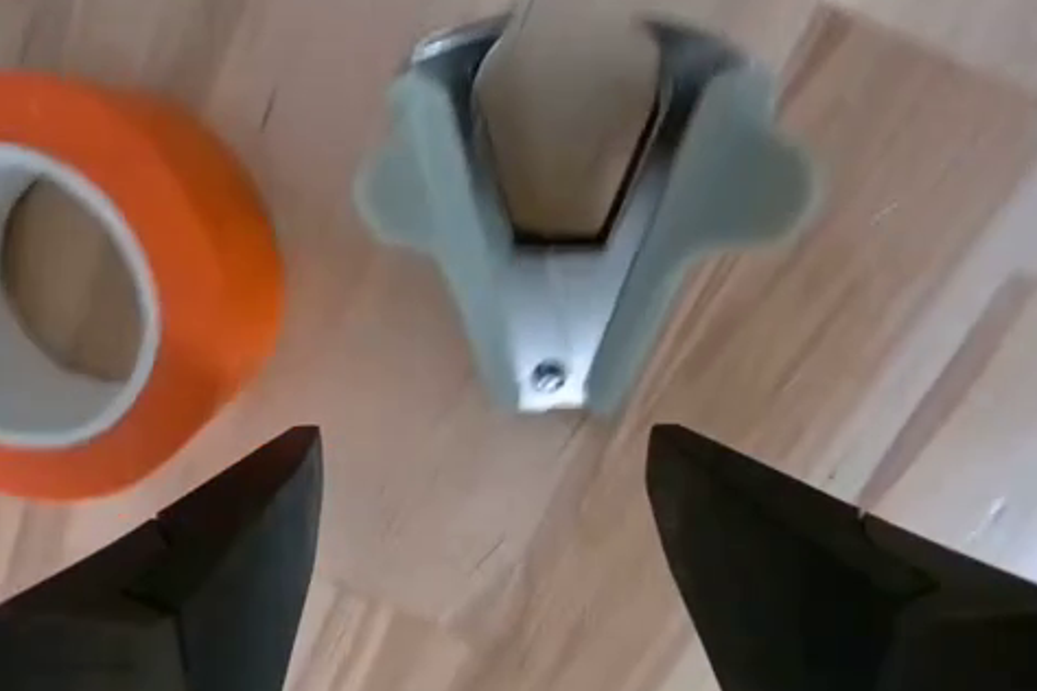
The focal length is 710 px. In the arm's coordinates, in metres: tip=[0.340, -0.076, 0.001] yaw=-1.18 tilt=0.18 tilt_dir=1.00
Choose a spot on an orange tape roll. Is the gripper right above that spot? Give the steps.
Orange tape roll: at (53, 436)
Going straight down, the gripper lands at: (499, 425)
Gap right in the picture ≈ -0.064 m
Gap up in the picture ≈ 0.005 m
Picture right, in the arm's axes = (cos(yaw), sin(yaw)) = (cos(-1.18), sin(-1.18)) = (0.381, -0.925)
Picture up, in the arm's axes = (-sin(yaw), cos(yaw)) = (0.925, 0.381)
Move = gap right × picture right + gap up × picture up = -0.064 × (0.381, -0.925) + 0.005 × (0.925, 0.381) = (-0.020, 0.061) m
Target = tip + move = (0.340, -0.076) + (-0.020, 0.061) = (0.320, -0.015) m
Distance to move = √((-0.020)² + 0.061²) = 0.064 m
Lined up (within 0.02 m)? 0.064 ≥ 0.02, so no
